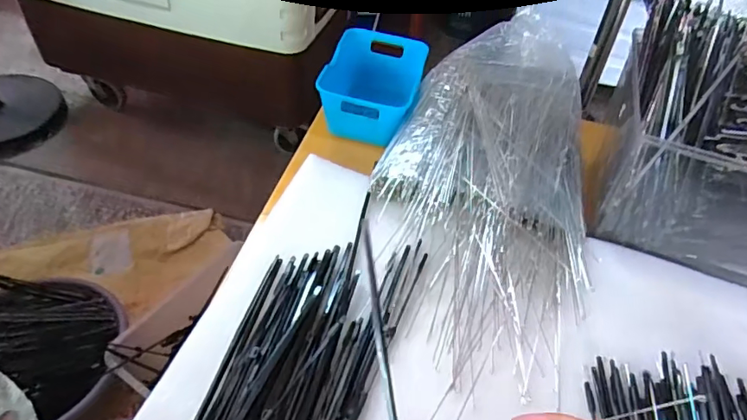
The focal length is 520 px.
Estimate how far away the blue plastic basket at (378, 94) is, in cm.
62.2
